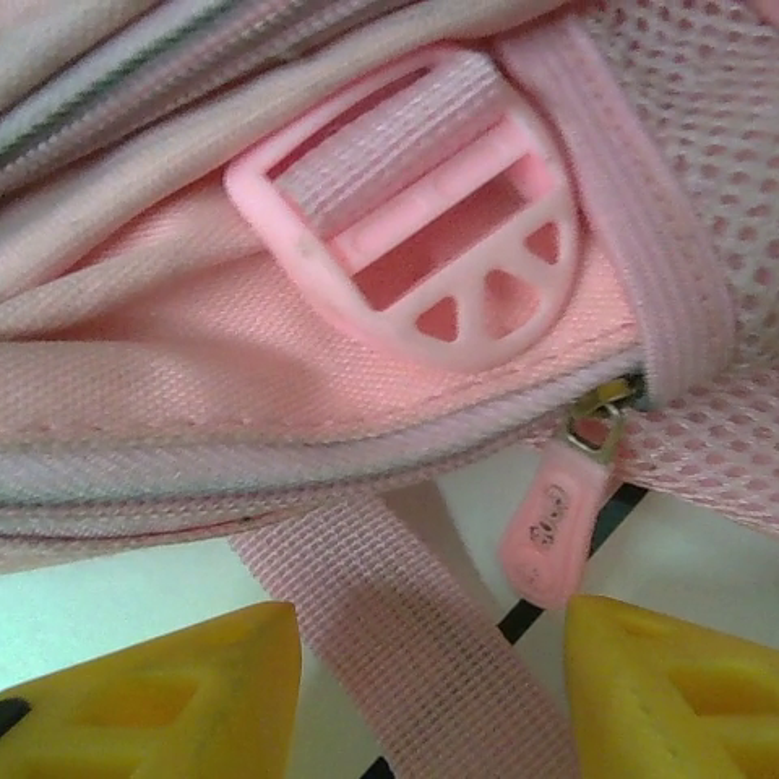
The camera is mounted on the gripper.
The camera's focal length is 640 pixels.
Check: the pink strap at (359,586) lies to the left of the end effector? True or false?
true
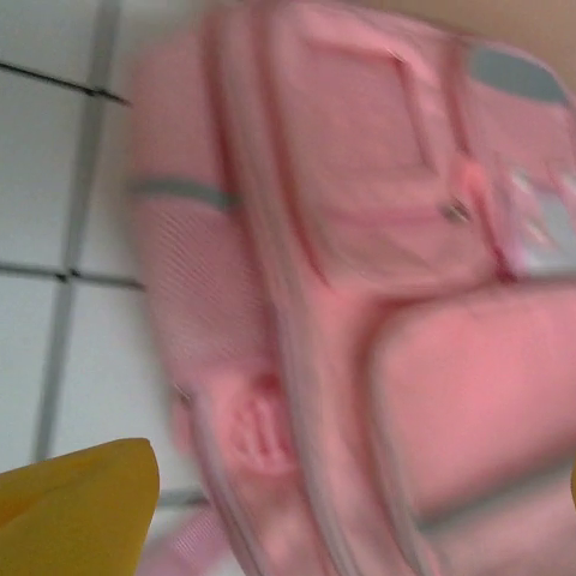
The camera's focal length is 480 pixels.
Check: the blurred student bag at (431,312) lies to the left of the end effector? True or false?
false
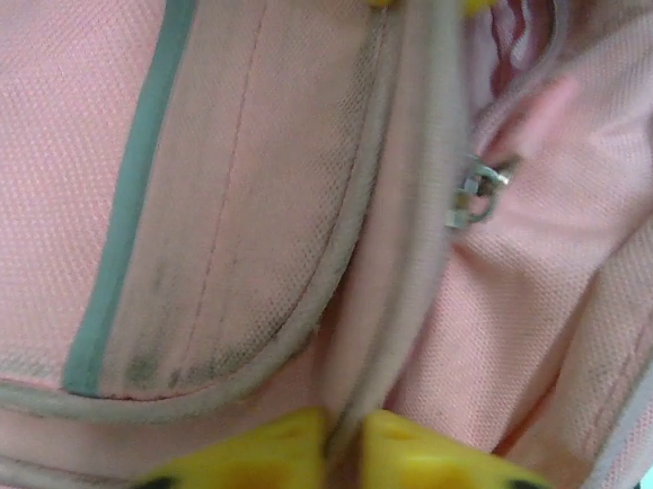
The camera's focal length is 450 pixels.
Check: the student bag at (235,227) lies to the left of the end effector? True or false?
true
